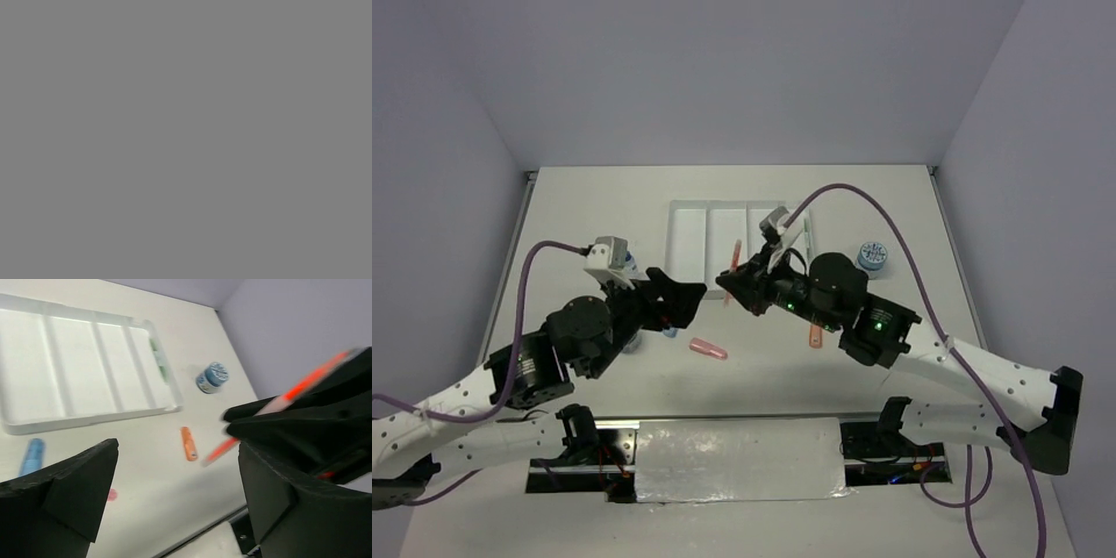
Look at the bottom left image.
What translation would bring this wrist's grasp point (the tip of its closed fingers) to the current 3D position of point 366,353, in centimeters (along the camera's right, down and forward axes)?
(13.8, -6.6, 1.7)

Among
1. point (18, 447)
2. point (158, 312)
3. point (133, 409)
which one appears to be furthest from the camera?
point (158, 312)

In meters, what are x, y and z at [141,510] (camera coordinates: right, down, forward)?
(-0.084, 0.169, 0.431)

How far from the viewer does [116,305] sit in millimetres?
619

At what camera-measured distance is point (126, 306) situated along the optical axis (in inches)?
25.20

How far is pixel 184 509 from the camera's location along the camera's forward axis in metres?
0.480

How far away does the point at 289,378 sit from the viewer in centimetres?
75.9

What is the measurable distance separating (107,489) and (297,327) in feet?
2.566

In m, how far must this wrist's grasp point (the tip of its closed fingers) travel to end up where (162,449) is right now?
0.368

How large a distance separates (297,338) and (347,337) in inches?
5.50

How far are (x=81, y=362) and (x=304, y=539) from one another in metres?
0.517

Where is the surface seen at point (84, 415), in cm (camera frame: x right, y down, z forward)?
(-18.0, -0.9, 40.7)

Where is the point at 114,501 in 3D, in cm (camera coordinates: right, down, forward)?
(-13.0, 14.7, 41.0)

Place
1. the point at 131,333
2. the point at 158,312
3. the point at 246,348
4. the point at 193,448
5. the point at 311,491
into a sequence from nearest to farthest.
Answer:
the point at 311,491, the point at 193,448, the point at 131,333, the point at 158,312, the point at 246,348

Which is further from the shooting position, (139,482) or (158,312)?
(158,312)

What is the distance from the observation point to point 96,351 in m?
0.520

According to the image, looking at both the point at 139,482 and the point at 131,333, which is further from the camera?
the point at 131,333

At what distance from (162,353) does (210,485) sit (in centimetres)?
36.2

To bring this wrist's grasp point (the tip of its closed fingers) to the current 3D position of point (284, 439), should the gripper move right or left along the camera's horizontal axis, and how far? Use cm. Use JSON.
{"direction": "right", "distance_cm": 8.2}

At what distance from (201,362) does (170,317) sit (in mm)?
179

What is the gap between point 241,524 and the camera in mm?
528

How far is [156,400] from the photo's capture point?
21.84 inches

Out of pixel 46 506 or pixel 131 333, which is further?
pixel 131 333

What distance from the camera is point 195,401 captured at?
0.631 metres

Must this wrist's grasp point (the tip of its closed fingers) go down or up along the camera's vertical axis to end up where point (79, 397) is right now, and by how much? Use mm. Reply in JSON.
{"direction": "up", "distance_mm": 62}

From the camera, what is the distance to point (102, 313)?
21.32 inches

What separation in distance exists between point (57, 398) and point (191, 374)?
1.208 feet
